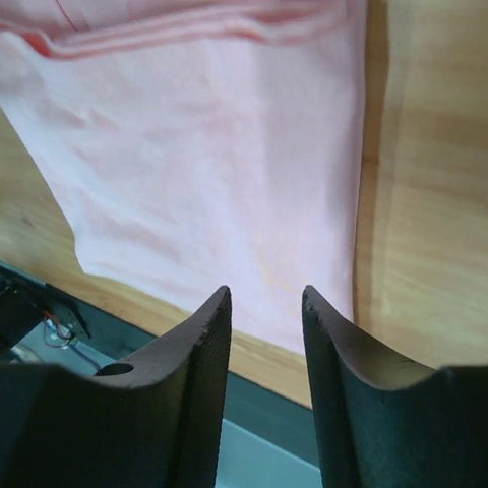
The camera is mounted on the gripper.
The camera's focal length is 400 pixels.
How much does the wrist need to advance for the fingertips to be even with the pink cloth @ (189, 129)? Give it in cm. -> That'd be 7.4 centimetres.
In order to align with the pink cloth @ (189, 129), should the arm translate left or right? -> Confirmed: left.
